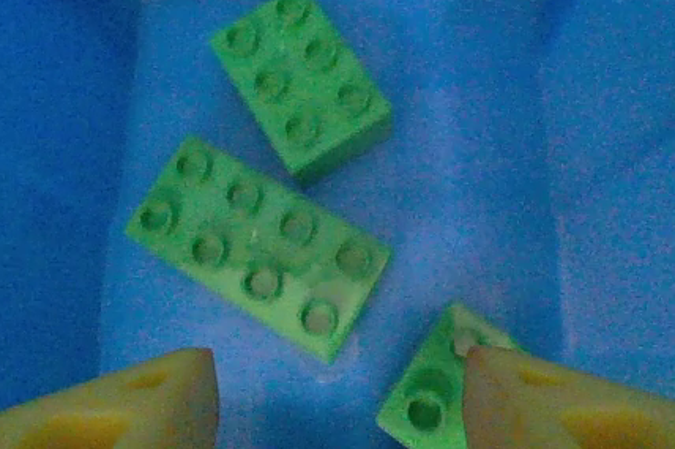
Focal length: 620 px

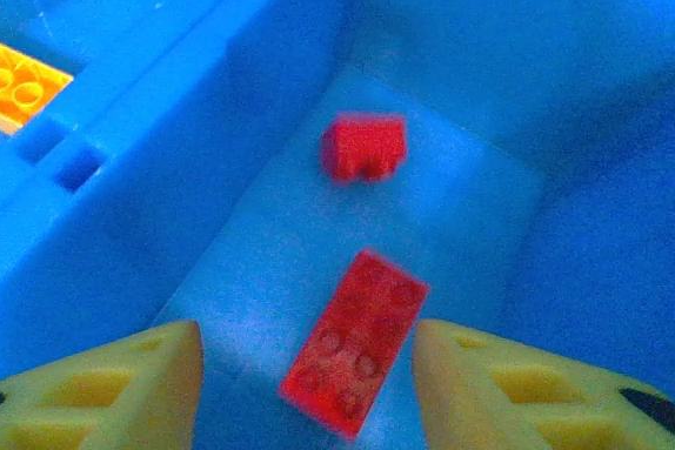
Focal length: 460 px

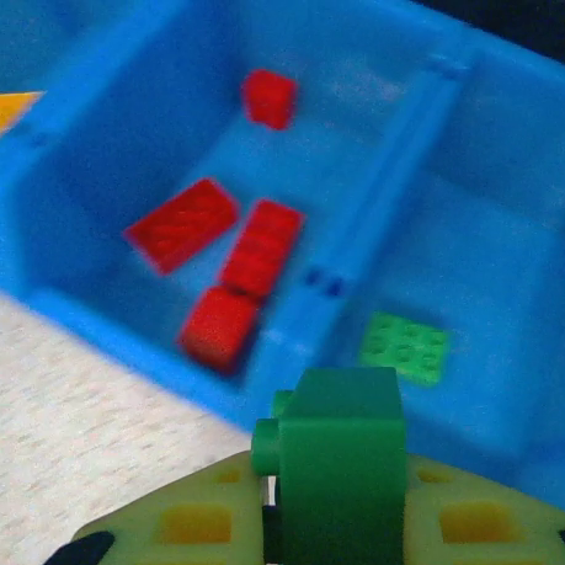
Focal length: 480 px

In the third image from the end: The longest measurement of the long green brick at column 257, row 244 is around 6.3 cm.
